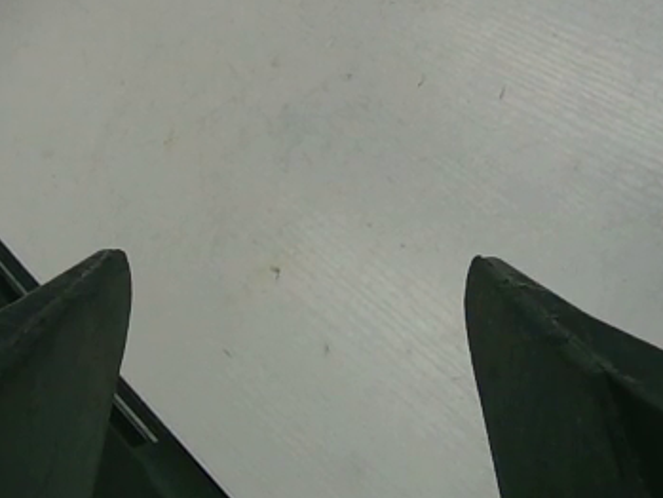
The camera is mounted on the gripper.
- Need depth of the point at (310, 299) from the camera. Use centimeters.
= 36.4
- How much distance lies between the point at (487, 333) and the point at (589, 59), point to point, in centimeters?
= 20.6
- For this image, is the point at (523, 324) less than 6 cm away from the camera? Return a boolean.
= False
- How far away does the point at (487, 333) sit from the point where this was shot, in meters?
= 0.136
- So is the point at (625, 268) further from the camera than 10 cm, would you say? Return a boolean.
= True
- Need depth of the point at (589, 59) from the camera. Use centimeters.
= 30.3
